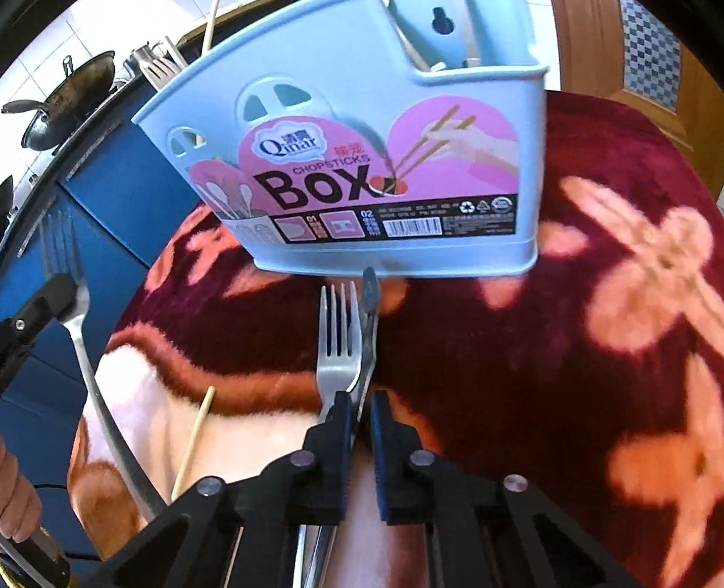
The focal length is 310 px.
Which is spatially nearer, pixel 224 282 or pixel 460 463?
pixel 460 463

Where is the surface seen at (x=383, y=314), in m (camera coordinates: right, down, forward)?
(0.011, 0.010, 0.150)

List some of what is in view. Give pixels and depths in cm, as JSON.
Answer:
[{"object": "fork", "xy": [339, 371], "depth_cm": 13.4}, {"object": "chopstick", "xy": [194, 438], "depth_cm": 13.8}, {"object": "box", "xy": [358, 129], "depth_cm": 9.8}]

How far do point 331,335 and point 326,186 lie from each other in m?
0.069

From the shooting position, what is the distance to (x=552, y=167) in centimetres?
17.8

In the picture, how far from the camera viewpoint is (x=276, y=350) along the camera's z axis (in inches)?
6.16

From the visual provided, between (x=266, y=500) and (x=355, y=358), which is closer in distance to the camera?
(x=266, y=500)

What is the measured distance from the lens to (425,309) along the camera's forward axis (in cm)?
14.6

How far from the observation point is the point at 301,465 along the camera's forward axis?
0.235 ft

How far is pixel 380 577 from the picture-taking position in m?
0.076

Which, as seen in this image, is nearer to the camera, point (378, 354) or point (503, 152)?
point (503, 152)

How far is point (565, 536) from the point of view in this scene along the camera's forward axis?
40mm

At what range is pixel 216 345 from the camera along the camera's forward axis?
0.173 metres

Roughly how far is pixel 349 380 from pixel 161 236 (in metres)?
0.645

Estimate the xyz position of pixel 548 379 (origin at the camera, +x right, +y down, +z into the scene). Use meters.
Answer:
(0.077, 0.033, 0.105)

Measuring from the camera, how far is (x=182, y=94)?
9.1 centimetres

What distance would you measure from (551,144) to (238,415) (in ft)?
0.970

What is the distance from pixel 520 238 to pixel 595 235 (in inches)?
2.54
